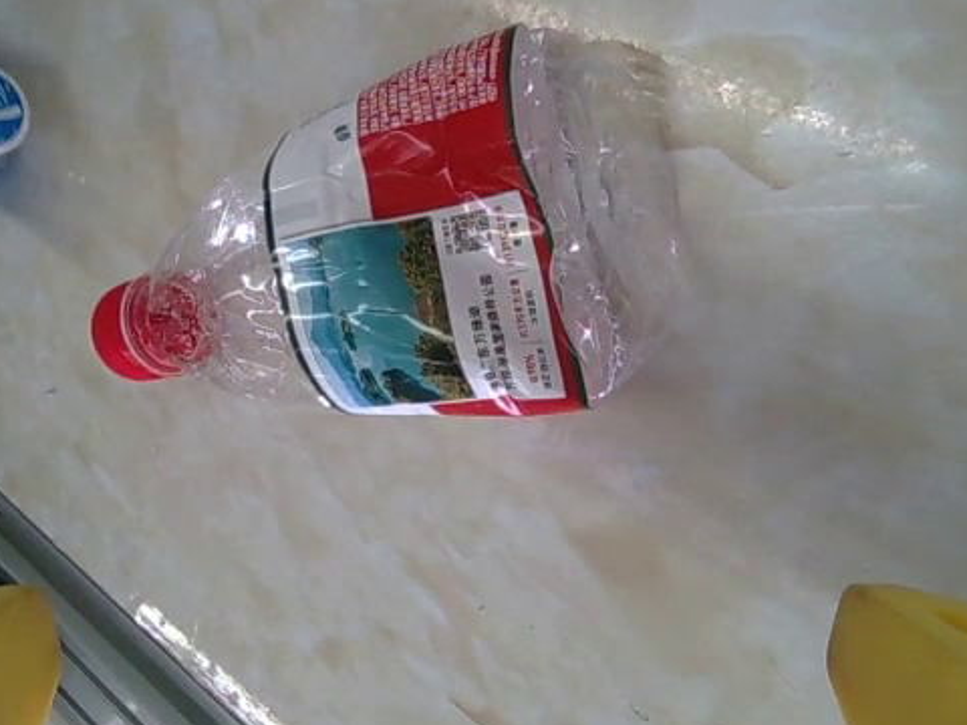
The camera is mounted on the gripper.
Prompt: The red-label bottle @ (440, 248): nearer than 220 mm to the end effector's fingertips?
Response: Yep.

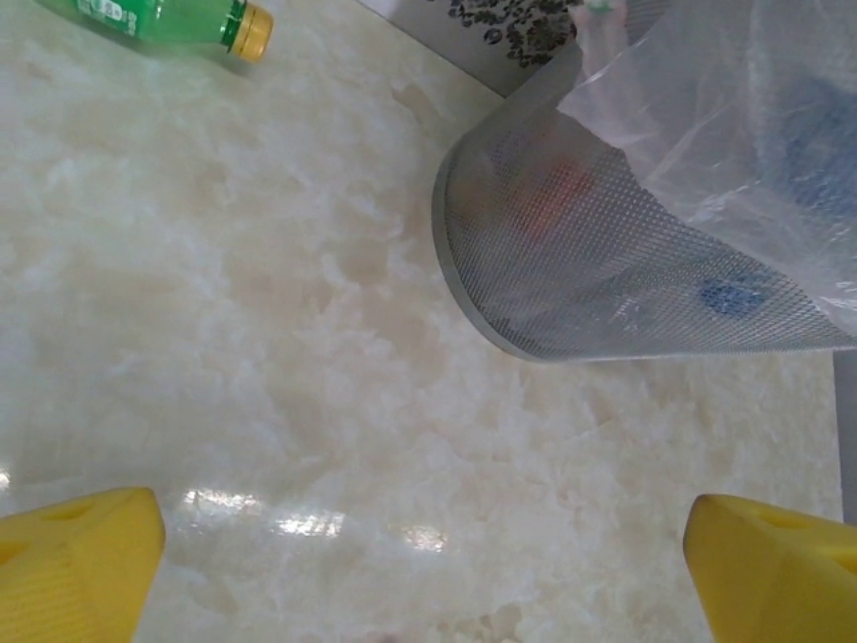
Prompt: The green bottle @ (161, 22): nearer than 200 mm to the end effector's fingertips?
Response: Nope.

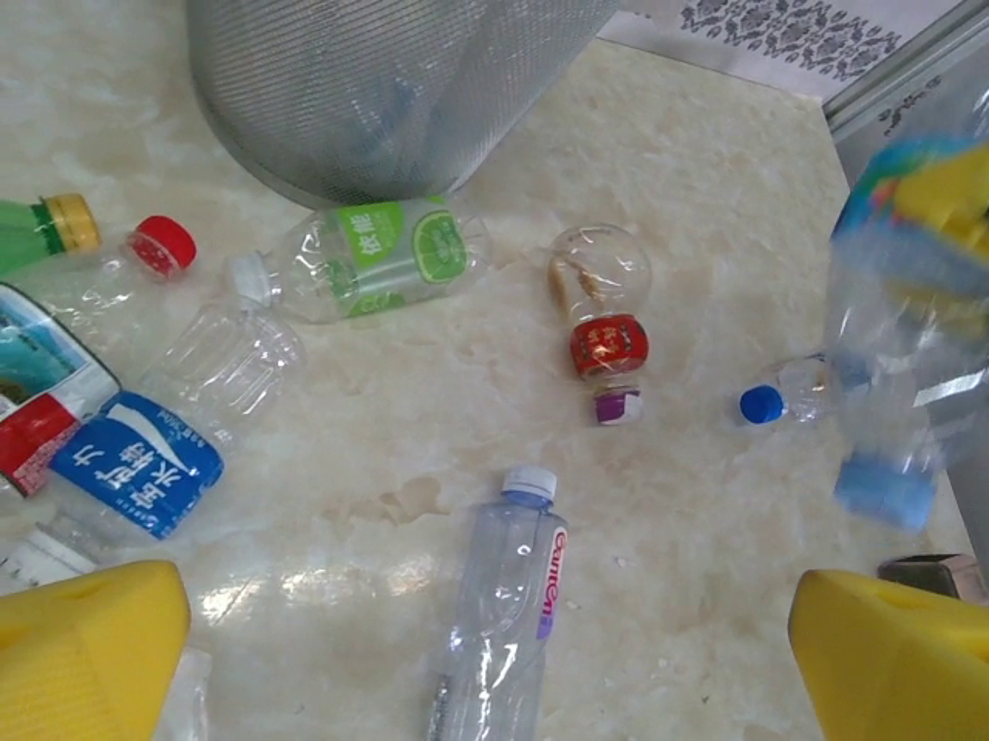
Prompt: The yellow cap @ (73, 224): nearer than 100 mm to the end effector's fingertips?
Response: Nope.

